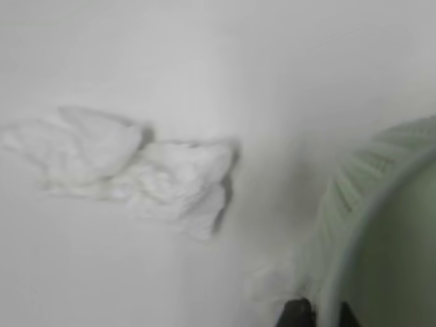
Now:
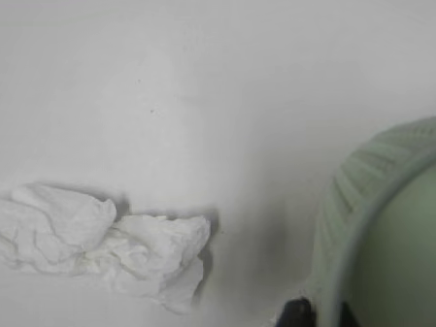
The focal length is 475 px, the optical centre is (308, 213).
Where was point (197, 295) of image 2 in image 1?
[217, 223]
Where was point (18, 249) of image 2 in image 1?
[48, 171]
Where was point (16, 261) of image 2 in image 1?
[47, 182]
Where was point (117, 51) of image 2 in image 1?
out of view
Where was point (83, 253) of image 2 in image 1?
[109, 178]
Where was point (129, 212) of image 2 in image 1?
[154, 140]
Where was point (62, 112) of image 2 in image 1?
[90, 37]
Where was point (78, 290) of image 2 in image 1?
[105, 215]
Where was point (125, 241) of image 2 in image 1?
[149, 167]
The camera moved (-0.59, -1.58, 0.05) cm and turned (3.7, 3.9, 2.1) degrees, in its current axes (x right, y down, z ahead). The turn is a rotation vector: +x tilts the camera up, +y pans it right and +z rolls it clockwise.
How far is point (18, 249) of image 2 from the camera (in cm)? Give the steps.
In image 1: (48, 171)
Lens distortion: small
Corrected for the turn = (48, 171) rotated by (-3.7, -3.9, -2.1) degrees = (4, 211)
Shift in y = 211 - 249 = -38 px
Pixels from centre = 211 - 213 = -2 px
Depth = (focal length * move down - pixels from centre * move ahead) / shift = (475 * (-1.58) - (-2) * 0.05) / (-38) = (-750.5 - (-0.1)) / (-38) = -750.4 / (-38) = 19.7 cm
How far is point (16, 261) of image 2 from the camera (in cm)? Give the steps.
In image 1: (47, 182)
Lens distortion: small
Corrected for the turn = (47, 182) rotated by (-3.7, -3.9, -2.1) degrees = (3, 223)
Shift in y = 223 - 261 = -38 px
Pixels from centre = 223 - 213 = 10 px
Depth = (focal length * move down - pixels from centre * move ahead) / shift = (475 * (-1.58) - 10 * 0.05) / (-38) = (-750.5 - 0.5) / (-38) = -751 / (-38) = 19.8 cm
